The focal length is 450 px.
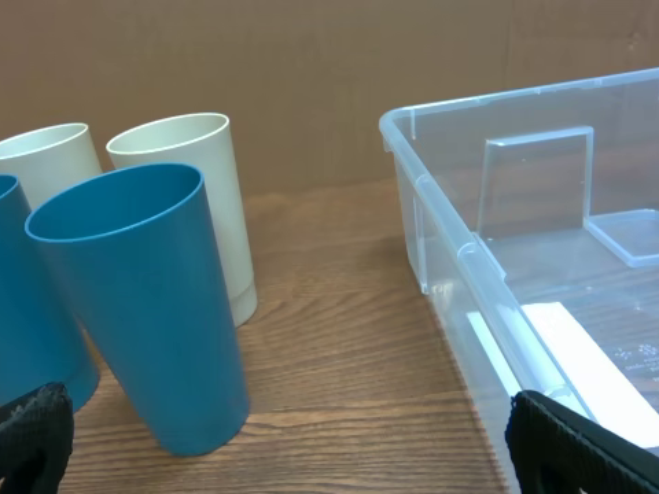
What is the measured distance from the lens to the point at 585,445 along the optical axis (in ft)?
0.246

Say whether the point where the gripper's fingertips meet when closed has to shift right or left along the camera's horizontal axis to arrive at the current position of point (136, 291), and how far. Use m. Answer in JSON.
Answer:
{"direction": "left", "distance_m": 0.081}

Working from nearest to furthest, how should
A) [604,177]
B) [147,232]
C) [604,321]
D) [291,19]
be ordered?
[147,232]
[604,321]
[604,177]
[291,19]

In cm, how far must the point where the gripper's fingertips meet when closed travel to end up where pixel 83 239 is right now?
13.6

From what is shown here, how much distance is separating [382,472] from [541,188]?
294 mm

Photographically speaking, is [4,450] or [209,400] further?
[209,400]

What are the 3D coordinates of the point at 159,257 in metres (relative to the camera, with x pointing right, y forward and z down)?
(-0.078, 0.199, 0.005)

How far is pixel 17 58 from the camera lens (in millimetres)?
519

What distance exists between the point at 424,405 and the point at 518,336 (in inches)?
5.84

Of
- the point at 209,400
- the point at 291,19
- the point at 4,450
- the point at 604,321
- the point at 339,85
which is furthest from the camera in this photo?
the point at 339,85

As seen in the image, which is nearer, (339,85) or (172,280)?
(172,280)

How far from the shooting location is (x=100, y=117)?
1.840ft

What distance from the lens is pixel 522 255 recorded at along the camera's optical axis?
1.372ft

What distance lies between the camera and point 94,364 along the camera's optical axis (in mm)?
333

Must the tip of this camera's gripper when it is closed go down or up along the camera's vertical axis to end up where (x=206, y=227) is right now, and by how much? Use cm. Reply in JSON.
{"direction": "up", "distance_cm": 4.4}

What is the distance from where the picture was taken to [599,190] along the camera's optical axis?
16.73 inches

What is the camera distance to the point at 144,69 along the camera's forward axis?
534 mm

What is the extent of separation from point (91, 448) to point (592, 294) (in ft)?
1.264

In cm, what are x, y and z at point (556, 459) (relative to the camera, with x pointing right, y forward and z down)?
(4.0, 8.2, 3.8)

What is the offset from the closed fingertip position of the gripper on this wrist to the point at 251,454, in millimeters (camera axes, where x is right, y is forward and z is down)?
(-40, 177, 95)

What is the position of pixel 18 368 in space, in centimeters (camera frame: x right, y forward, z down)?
(-20.3, 27.3, 7.9)

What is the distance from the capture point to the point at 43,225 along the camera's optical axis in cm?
21.8

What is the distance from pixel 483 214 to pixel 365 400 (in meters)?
0.219

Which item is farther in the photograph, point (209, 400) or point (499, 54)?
point (499, 54)

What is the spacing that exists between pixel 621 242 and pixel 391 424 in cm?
28.3

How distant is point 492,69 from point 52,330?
543 mm

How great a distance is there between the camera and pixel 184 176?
247mm
